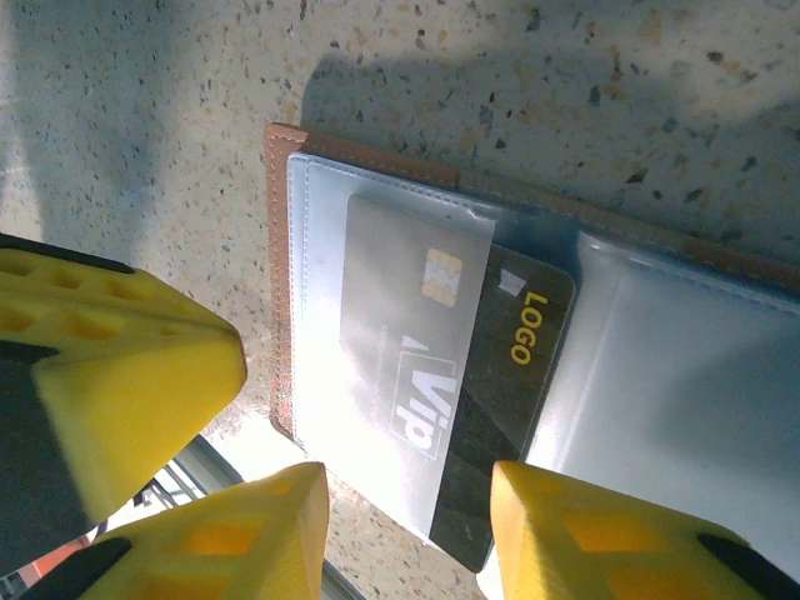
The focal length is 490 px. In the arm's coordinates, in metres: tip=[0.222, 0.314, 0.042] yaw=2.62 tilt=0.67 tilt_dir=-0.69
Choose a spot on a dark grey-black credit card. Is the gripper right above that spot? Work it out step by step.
Dark grey-black credit card: at (500, 414)
Going straight down, the gripper lands at: (469, 432)
Gap right in the image ≈ 0.007 m
Gap up in the image ≈ 0.008 m
Image right, in the arm's axes = (cos(yaw), sin(yaw)) = (cos(2.62), sin(2.62)) = (-0.867, 0.498)
Image up, in the arm's axes = (-sin(yaw), cos(yaw)) = (-0.498, -0.867)
Move = gap right * image right + gap up * image up = 0.007 * (-0.867, 0.498) + 0.008 * (-0.498, -0.867) = (-0.010, -0.003) m
Target = tip + move = (0.222, 0.314) + (-0.010, -0.003) = (0.212, 0.311) m
Distance to move = sqrt((-0.010)^2 + (-0.003)^2) = 0.010 m
Lined up (within 0.02 m)? 0.010 < 0.02, so yes
